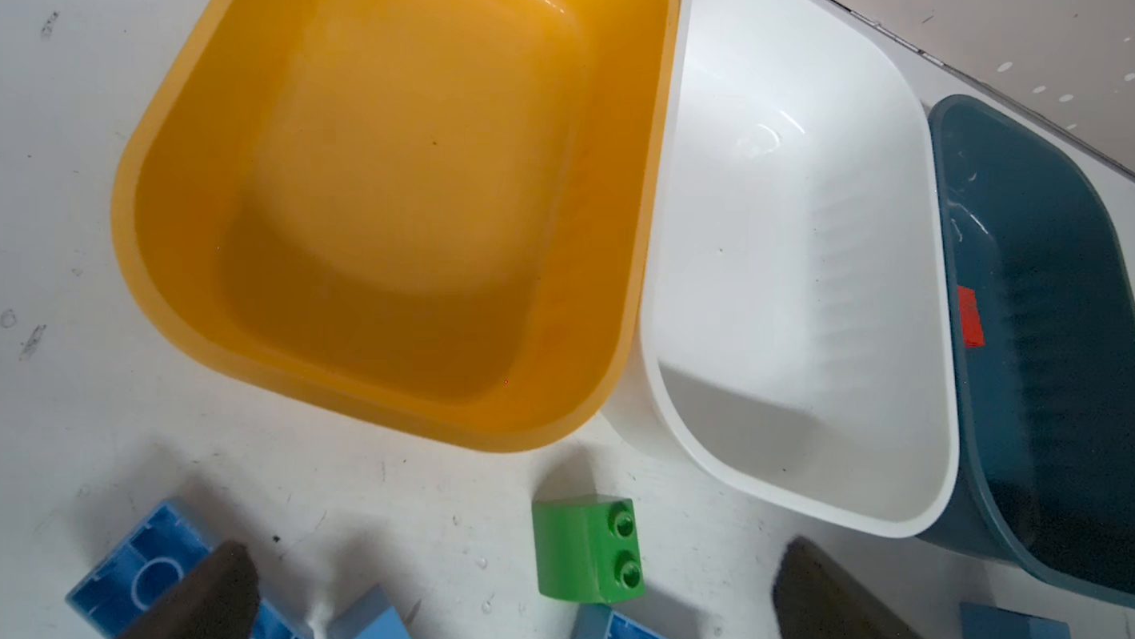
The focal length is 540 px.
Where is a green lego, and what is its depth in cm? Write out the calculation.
Pixel: (585, 548)
Endpoints: (536, 556), (639, 546)
Apparent span = sqrt((639 - 536)^2 + (556 - 546)^2) = 103 px
Actual span ≈ 4.1 cm
Distance = focal length * actual span / apparent span = 540 * 4.1 / 103 = 21.5 cm
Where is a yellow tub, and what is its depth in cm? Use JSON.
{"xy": [412, 119], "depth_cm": 25.4}
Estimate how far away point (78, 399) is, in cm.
18.2
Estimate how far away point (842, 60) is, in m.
0.311
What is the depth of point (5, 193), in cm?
19.1
